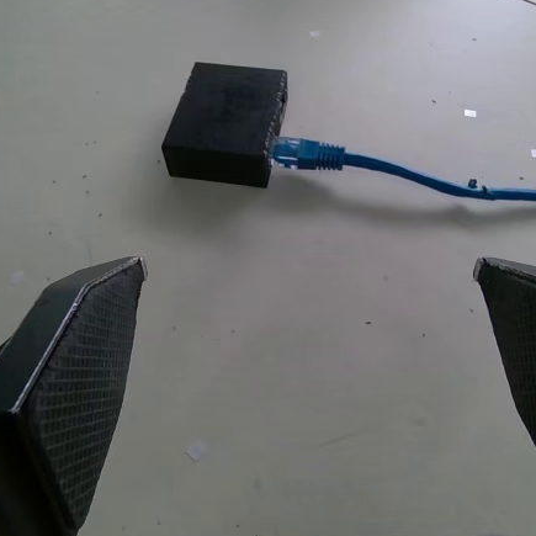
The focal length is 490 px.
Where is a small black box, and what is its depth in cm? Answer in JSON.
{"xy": [228, 116], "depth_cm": 20.9}
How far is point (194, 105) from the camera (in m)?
0.213
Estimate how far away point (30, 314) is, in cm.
7.0
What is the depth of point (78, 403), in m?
0.068
